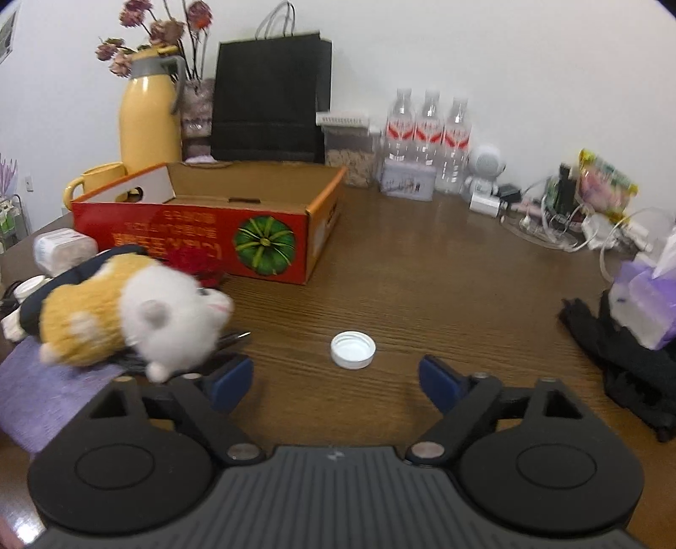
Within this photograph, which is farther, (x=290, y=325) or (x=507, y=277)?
(x=507, y=277)

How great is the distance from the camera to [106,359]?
163 mm

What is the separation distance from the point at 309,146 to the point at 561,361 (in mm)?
563

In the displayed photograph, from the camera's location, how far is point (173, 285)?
0.15m

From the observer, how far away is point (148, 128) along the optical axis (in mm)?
481

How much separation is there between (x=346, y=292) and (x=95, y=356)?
0.21 m

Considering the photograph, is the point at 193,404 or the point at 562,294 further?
the point at 562,294

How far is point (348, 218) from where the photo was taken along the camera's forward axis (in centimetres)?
44.8

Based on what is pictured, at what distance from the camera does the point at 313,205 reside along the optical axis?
0.869 ft

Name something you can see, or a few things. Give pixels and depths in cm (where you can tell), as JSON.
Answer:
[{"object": "purple cloth", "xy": [38, 397]}, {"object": "red cardboard box", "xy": [203, 228], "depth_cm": 26.9}]

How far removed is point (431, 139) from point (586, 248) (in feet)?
1.26

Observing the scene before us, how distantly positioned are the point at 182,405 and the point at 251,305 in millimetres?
190

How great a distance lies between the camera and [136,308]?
0.471 ft

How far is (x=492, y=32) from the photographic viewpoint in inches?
18.29

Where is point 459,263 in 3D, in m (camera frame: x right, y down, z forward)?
(0.144, -0.022, 0.352)

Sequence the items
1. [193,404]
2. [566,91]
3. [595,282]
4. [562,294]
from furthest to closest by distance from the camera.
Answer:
[566,91] > [595,282] > [562,294] > [193,404]

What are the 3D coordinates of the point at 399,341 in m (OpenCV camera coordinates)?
(0.048, 0.044, 0.232)

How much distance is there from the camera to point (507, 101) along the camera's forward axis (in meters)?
0.54
